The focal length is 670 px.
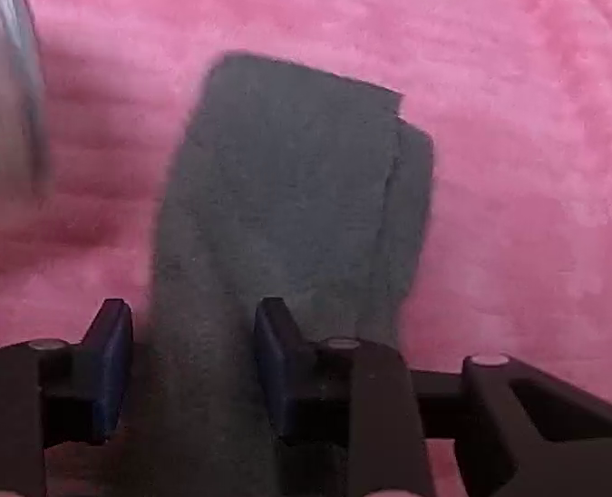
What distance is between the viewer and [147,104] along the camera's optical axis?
0.687 ft

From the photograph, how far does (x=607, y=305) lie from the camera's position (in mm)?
239

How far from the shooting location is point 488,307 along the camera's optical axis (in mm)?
215

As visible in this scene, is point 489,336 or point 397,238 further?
point 489,336

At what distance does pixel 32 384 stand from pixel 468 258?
171 millimetres

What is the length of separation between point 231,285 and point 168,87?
0.10m

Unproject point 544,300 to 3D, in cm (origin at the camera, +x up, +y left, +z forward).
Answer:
(-2.0, -8.4, 22.7)

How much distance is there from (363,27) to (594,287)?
0.14 m

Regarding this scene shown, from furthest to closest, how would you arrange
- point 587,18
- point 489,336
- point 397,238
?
1. point 587,18
2. point 489,336
3. point 397,238

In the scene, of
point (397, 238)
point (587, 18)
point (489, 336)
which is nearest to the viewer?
point (397, 238)

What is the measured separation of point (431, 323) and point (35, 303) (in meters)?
0.11

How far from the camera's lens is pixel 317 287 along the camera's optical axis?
158mm

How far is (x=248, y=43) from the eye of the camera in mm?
245

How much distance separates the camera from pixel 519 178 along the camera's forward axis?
259 millimetres

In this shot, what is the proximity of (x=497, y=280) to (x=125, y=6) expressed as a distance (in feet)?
0.55

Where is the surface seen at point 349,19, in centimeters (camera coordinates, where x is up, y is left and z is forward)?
(9.8, -2.1, 28.0)

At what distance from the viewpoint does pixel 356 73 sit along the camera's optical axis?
0.850 feet

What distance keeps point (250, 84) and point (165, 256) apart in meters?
0.07

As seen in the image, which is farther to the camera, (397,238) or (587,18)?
(587,18)

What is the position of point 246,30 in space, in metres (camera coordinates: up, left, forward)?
(0.084, 0.022, 0.250)

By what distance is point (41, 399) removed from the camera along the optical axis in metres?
0.08

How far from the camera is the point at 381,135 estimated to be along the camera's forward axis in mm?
195
